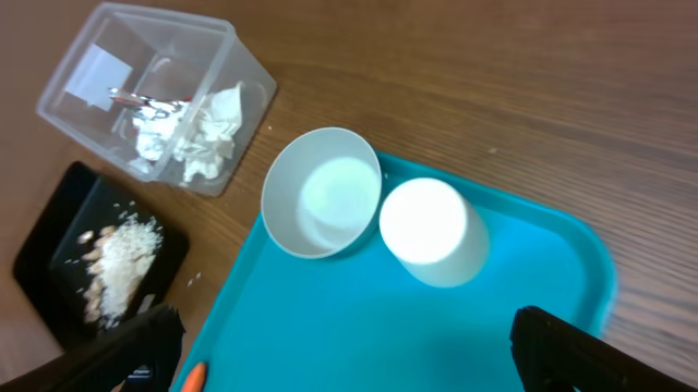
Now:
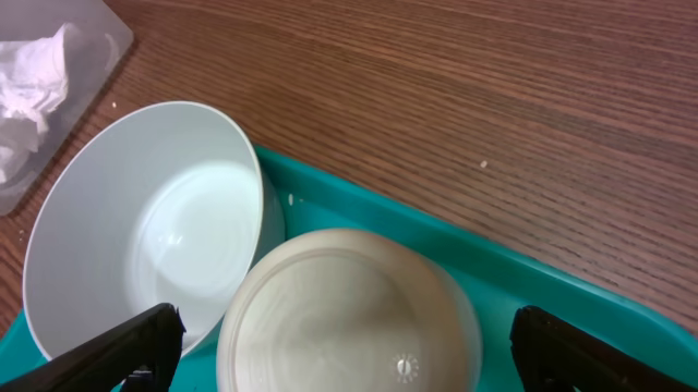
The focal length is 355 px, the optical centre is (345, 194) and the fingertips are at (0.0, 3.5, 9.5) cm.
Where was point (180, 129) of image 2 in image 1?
[326, 141]
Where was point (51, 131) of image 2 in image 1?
[235, 146]
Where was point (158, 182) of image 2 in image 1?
[311, 170]
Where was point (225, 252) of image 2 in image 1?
[354, 205]
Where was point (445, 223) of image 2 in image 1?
[469, 181]
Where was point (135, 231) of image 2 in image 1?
[301, 197]
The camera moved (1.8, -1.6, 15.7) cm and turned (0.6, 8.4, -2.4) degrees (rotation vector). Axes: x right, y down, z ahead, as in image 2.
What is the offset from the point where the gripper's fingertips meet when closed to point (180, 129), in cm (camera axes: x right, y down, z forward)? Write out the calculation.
Same point in image 1: (326, 141)
Lens distortion: small
Without the rotation = (326, 141) rotated by (-0.6, -8.4, 2.4) degrees = (275, 142)
Shift in x = 275 - 180 = 95 px
Pixels from centre = 275 - 345 = -70 px
Depth = (focal length * move right - pixels from centre * move ahead) / shift = (355 * 1.8 - (-70) * 15.7) / 95 = (639 - (-1099)) / 95 = 1738 / 95 = 18.3 cm
Right of the camera = (x - centre x) * depth / focal length = (180 - 345) * 18.3 / 355 = -8.5 cm
Down from the camera = (y - centre y) * depth / focal length = (129 - 194) * 18.3 / 355 = -3.4 cm
Offset = (right, down, depth) - fingertips = (-8.5, -3.4, 18.3) - (0.0, 3.5, 9.5) = (-8.5, -6.9, 8.8) cm
Between the fingers? no
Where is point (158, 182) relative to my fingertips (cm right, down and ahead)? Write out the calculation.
Same point in image 1: (311, 170)
Lens distortion: small
Without the rotation = (311, 170) rotated by (-0.6, -8.4, 2.4) degrees = (258, 171)
Shift in x = 258 - 158 = 100 px
Pixels from centre = 258 - 345 = -87 px
Depth = (focal length * move right - pixels from centre * move ahead) / shift = (355 * 1.8 - (-87) * 15.7) / 100 = (639 - (-1365.9)) / 100 = 2004.9 / 100 = 20.0 cm
Right of the camera = (x - centre x) * depth / focal length = (158 - 345) * 20.0 / 355 = -10.5 cm
Down from the camera = (y - centre y) * depth / focal length = (182 - 194) * 20.0 / 355 = -0.7 cm
Offset = (right, down, depth) - fingertips = (-10.5, -0.7, 20.0) - (0.0, 3.5, 9.5) = (-10.5, -4.2, 10.5) cm
Between the fingers? no
